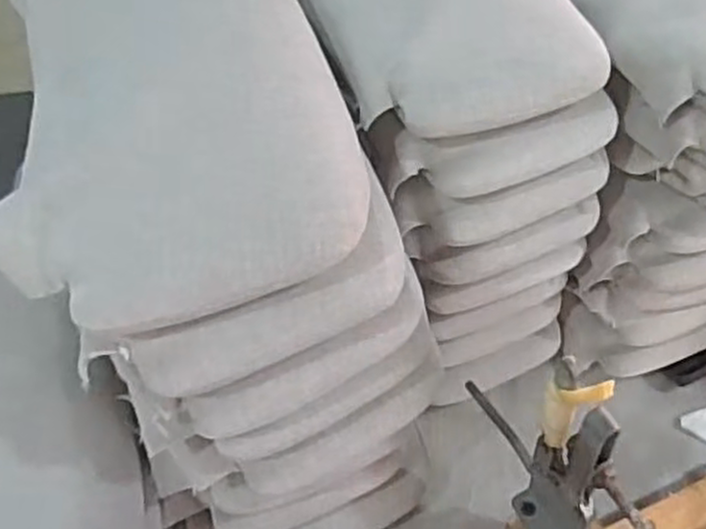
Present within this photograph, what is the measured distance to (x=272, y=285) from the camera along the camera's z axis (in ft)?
1.572

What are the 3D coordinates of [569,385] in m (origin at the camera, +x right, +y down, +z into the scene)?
(0.155, 0.086, 0.535)

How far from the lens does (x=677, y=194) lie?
685 mm

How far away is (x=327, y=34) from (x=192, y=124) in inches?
7.87

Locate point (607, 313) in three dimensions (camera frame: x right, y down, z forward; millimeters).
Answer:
(281, 54, 816)

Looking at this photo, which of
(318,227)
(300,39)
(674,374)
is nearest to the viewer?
(318,227)

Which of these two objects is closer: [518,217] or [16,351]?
[518,217]

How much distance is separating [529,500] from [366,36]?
0.428 metres

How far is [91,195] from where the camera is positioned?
0.506 meters

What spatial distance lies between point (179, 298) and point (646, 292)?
0.518 m

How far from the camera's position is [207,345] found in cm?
50.4

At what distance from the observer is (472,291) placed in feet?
2.365

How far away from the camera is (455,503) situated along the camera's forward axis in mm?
793

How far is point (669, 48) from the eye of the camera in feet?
2.030

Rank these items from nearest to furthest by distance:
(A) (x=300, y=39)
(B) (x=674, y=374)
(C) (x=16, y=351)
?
(A) (x=300, y=39), (C) (x=16, y=351), (B) (x=674, y=374)

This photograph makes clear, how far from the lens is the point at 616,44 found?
644 mm

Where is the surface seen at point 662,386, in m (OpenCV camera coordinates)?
(0.365, 0.144, 0.870)

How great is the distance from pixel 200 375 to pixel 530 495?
0.341 m

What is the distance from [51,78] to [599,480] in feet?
1.662

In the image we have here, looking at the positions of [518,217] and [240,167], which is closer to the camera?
[240,167]

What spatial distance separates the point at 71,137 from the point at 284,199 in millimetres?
163

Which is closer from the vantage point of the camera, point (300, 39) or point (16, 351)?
point (300, 39)

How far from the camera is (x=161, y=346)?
508mm
